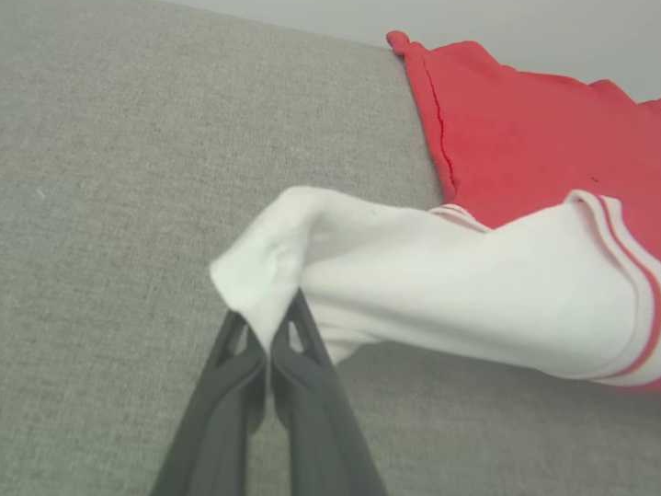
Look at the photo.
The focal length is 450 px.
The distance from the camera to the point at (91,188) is 19.5 centimetres.
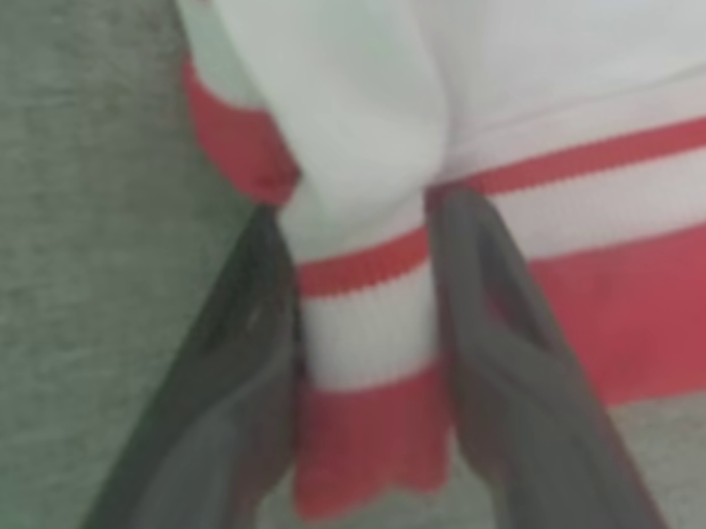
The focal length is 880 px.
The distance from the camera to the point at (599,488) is 6.6 centimetres.
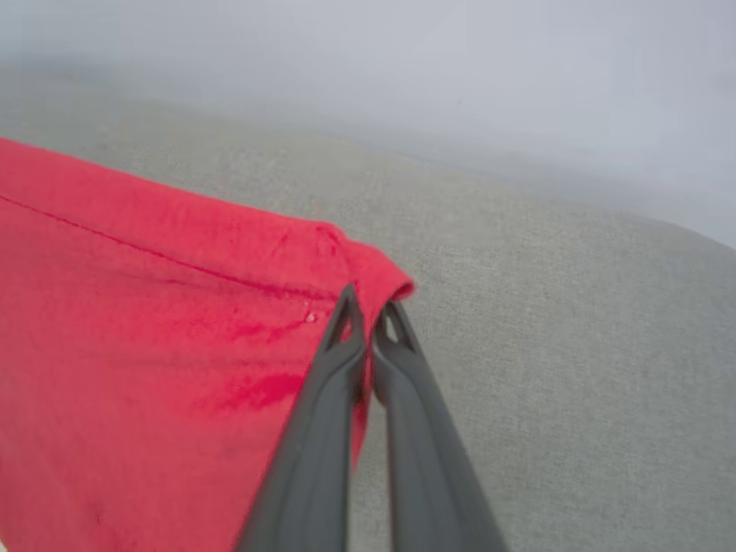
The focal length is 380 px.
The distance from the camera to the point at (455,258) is 31.4 centimetres.
